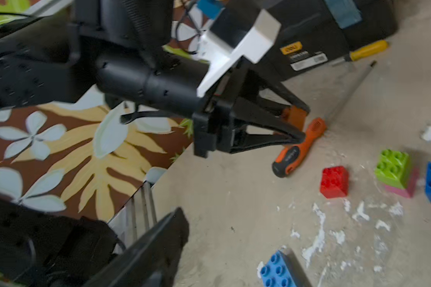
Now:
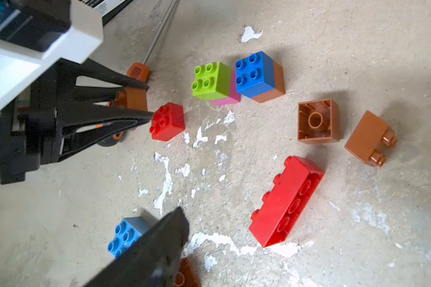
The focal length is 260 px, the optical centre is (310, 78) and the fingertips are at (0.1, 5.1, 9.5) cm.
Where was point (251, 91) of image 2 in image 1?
out of view
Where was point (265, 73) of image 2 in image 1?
out of view
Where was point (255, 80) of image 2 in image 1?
out of view
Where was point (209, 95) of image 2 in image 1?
[389, 180]
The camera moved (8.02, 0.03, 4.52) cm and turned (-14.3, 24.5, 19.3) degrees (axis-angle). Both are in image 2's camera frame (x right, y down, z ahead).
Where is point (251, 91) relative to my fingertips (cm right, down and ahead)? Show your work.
Match in image 1: out of view, so can't triangulate
Depth: about 24.9 cm
Right of the camera = (x - centre x) * depth / focal length = (251 - 310) * 24.9 / 260 = -5.7 cm
Down from the camera = (y - centre y) * depth / focal length = (91 - 78) * 24.9 / 260 = 1.2 cm
Offset = (right, down, depth) - fingertips = (-5.7, 1.2, 24.9) - (0.1, 5.1, 9.5) = (-5.8, -3.9, 15.4) cm
Would closing now pinch that exact spot? no
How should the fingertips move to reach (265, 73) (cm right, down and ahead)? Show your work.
Match in image 1: out of view, so can't triangulate
Depth: about 24.3 cm
Right of the camera = (x - centre x) * depth / focal length = (265 - 310) * 24.3 / 260 = -4.2 cm
Down from the camera = (y - centre y) * depth / focal length = (73 - 78) * 24.3 / 260 = -0.5 cm
Offset = (right, down, depth) - fingertips = (-4.2, -0.5, 24.3) - (0.1, 5.1, 9.5) = (-4.3, -5.6, 14.8) cm
Would closing now pinch that exact spot? no
